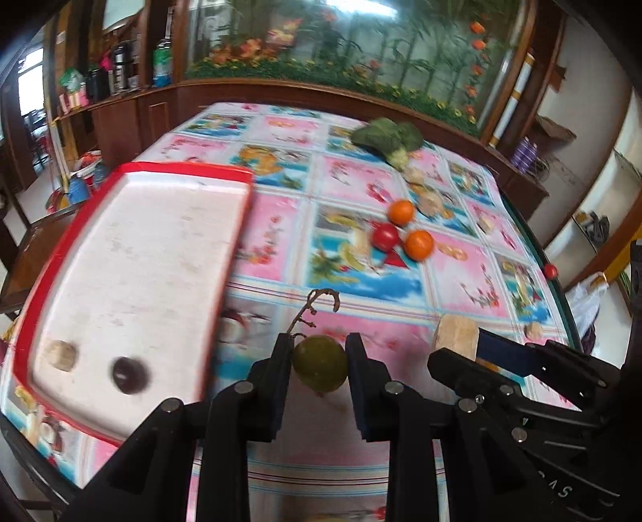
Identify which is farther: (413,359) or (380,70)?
(380,70)

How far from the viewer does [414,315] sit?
0.22 meters

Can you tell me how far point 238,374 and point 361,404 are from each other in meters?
0.12

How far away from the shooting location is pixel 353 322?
0.20 m

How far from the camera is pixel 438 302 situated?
236 mm

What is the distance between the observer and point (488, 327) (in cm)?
22.9

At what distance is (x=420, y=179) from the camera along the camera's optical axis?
1.236ft

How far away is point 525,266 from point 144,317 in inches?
21.49

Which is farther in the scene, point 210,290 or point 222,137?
point 222,137

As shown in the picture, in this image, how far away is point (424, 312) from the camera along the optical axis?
0.738 feet

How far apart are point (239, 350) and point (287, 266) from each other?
9.1 cm

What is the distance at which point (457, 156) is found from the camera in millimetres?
503

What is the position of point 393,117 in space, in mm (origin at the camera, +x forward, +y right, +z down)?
(1017, 381, -802)

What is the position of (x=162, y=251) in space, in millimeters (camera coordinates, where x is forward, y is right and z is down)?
(203, -149, -24)

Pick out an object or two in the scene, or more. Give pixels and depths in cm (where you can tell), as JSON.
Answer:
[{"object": "red-rimmed white tray", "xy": [133, 257], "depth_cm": 19.1}, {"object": "dry brown stem", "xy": [308, 304]}, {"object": "dark grape", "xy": [128, 374], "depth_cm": 11.7}, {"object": "pale chunk", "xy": [61, 353]}]

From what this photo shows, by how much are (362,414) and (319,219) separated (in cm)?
23.4

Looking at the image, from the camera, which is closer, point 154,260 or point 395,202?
point 154,260

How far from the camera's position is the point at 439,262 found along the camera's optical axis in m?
0.28
